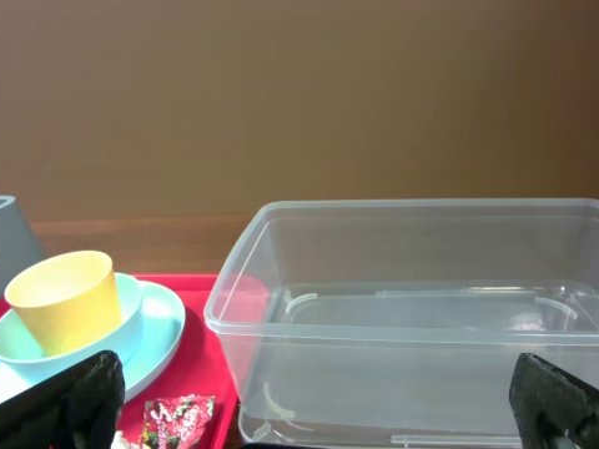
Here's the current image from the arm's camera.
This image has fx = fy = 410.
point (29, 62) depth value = 56.3 cm
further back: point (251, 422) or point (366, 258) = Point (366, 258)
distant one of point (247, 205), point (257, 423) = Point (247, 205)
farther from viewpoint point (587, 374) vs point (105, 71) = Point (105, 71)
